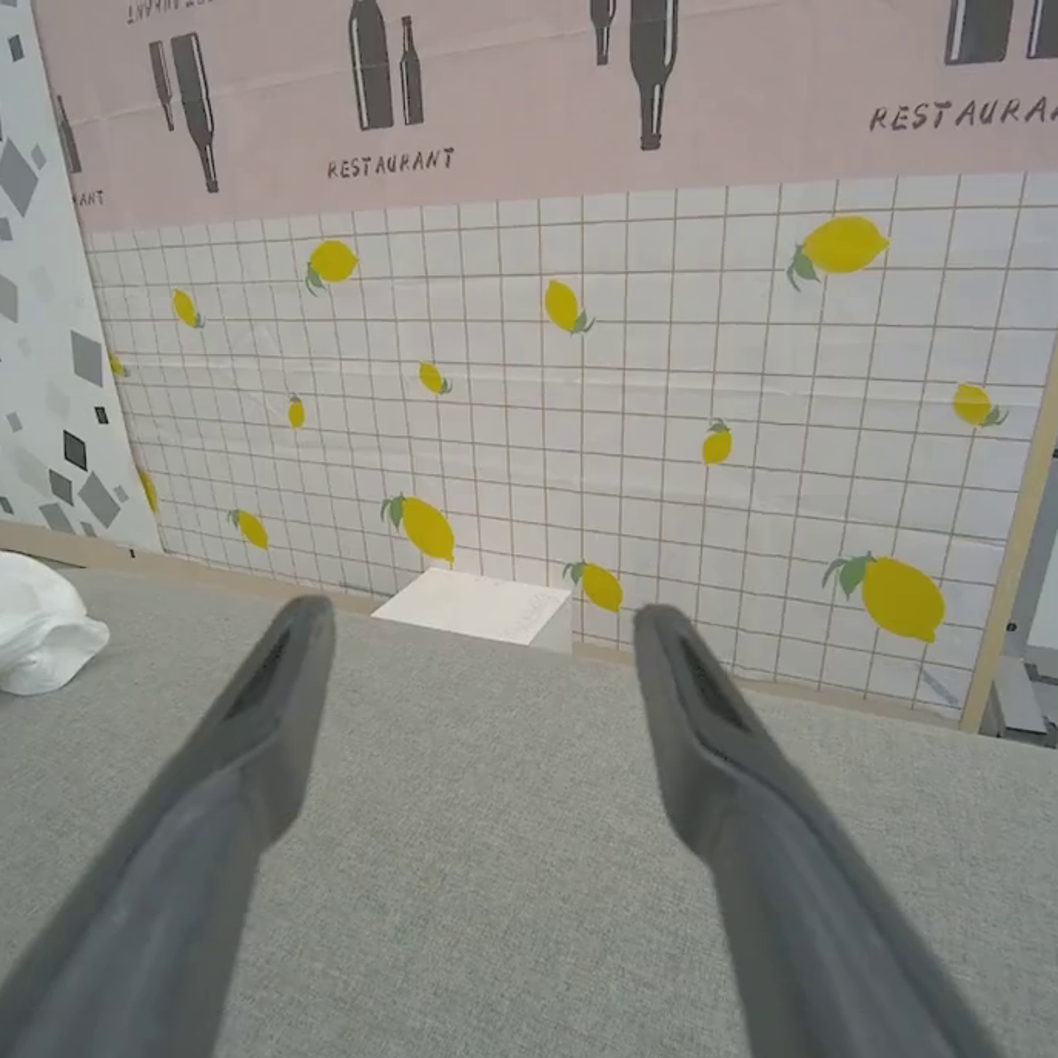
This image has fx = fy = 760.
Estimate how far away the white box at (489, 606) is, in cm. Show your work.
True size ≈ 23.8 cm
Edge pixels: (401, 590), (570, 622)
Size in pixels = √((570 - 401)² + (622 - 590)²) = 172 px
Depth = focal length × true size / size in pixels = 760 × 23.8 / 172 = 105.2 cm
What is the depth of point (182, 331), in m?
1.169
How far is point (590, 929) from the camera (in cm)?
27.0
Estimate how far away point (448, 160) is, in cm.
87.0
